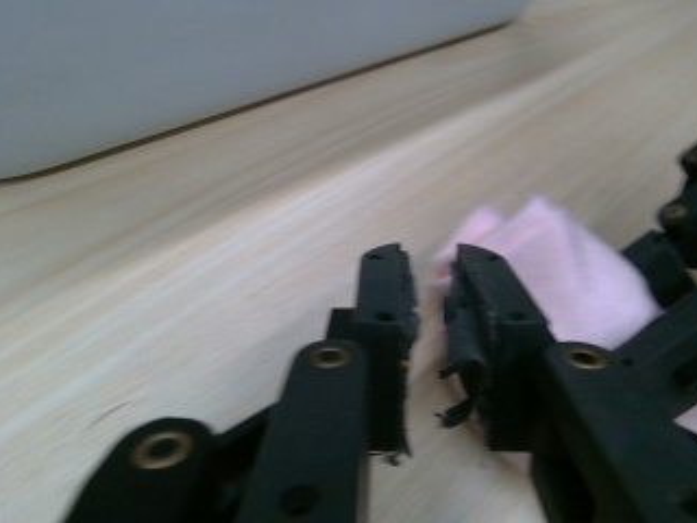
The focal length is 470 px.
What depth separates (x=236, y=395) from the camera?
0.405ft

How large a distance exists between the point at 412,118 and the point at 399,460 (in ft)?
0.458

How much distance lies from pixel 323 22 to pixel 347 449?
16.3cm

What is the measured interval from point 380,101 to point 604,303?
139mm

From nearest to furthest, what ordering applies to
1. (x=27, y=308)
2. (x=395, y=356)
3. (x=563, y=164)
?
(x=395, y=356)
(x=27, y=308)
(x=563, y=164)

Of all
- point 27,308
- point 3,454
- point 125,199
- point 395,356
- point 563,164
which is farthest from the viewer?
point 563,164

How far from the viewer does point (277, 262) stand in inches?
5.86

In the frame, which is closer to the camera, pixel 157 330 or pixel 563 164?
pixel 157 330

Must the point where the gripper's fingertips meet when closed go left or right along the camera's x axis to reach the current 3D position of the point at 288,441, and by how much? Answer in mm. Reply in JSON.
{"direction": "left", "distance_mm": 26}

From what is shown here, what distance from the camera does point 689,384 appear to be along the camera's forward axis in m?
0.085

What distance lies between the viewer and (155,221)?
152 mm

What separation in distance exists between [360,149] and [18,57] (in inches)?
4.17

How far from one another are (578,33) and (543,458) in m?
0.289

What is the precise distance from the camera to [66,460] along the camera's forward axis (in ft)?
0.362

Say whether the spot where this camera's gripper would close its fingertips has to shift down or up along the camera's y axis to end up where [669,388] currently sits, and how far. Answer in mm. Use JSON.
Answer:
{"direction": "down", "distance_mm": 17}

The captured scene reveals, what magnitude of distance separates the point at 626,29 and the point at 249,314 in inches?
12.19

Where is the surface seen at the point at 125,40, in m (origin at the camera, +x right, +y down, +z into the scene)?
(-0.061, -0.061, 0.135)

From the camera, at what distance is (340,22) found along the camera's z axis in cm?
18.1

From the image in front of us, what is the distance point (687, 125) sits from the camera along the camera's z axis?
23.4 centimetres

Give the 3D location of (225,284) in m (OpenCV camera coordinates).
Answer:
(-0.036, 0.007, 0.142)

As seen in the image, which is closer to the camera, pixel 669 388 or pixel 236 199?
pixel 669 388

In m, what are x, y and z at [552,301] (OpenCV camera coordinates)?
(0.046, 0.009, 0.103)

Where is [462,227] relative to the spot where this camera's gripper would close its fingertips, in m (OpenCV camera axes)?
(0.020, -0.019, 0.046)

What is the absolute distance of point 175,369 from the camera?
12.5 cm

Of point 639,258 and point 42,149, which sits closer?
point 639,258

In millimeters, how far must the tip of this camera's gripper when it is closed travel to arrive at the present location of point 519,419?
42

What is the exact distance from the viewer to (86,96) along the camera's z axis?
0.464 feet
